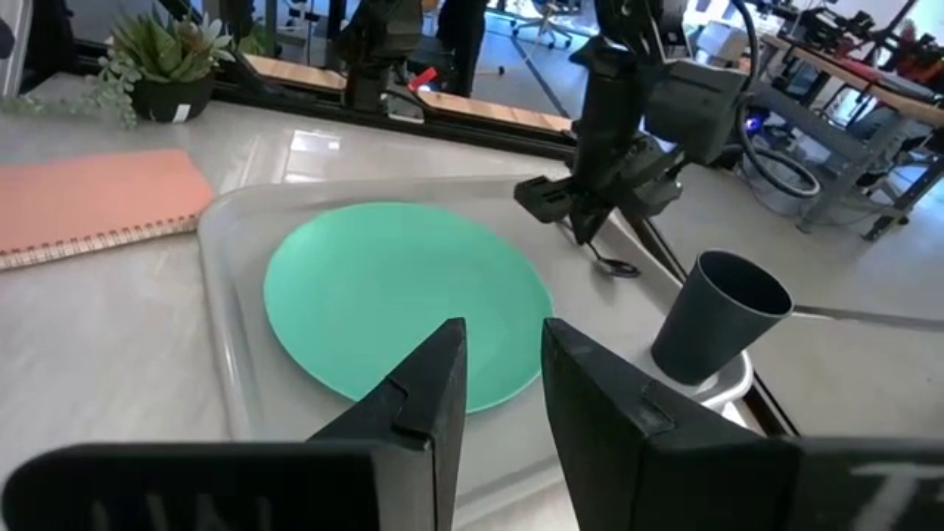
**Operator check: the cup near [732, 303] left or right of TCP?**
Right

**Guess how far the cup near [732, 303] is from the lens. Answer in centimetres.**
36.3 cm

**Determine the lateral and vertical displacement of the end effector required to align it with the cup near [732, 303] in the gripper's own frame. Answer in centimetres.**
18.8 cm right and 10.2 cm down

